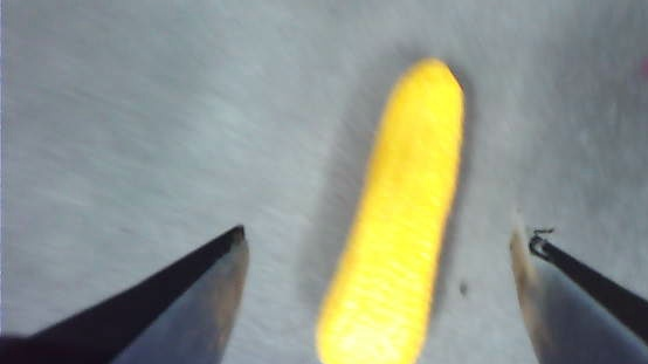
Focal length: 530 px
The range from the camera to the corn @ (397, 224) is 206 mm.
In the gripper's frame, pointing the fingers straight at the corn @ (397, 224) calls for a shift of 6 mm right and 33 mm down.
